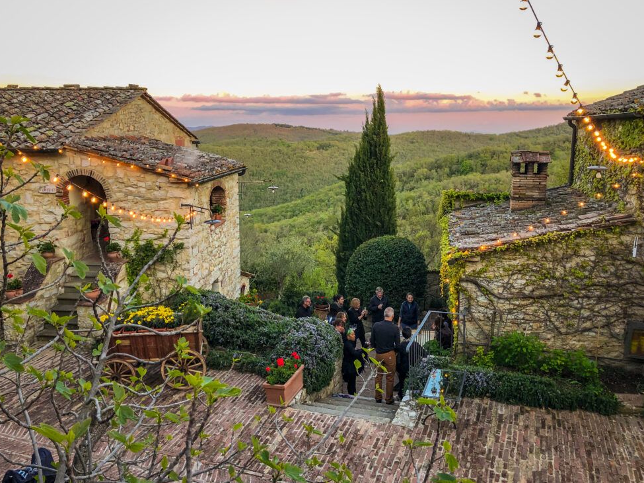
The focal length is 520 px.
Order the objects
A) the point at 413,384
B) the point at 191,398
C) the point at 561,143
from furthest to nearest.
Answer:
1. the point at 561,143
2. the point at 413,384
3. the point at 191,398

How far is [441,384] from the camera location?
8494 mm

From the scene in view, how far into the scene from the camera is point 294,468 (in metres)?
2.67

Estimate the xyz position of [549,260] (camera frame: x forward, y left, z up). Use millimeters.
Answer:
(9100, -4014, -338)

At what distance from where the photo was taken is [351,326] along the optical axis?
11.7 meters

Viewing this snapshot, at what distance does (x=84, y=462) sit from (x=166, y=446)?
435cm

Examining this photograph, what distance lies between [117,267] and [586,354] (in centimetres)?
970

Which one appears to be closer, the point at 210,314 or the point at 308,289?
the point at 210,314

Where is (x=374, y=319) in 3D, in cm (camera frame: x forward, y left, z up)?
(1238, -125, -186)

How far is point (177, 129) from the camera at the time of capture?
1679 cm

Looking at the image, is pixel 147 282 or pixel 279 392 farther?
pixel 147 282

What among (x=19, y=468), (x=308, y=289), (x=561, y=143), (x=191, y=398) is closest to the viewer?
(x=191, y=398)

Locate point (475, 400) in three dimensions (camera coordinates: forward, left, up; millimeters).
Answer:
(8596, -2564, -2640)

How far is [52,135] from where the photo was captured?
11.6 meters

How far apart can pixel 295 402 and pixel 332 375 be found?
58.5 inches

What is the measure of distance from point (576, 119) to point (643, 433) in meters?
7.61

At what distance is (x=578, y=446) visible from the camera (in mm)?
7158

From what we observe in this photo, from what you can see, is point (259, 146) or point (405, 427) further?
point (259, 146)

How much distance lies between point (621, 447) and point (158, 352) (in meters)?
7.35

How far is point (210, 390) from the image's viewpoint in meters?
2.75

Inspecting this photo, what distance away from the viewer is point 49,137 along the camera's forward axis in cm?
1149

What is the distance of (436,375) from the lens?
29.0 ft

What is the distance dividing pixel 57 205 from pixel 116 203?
131 cm
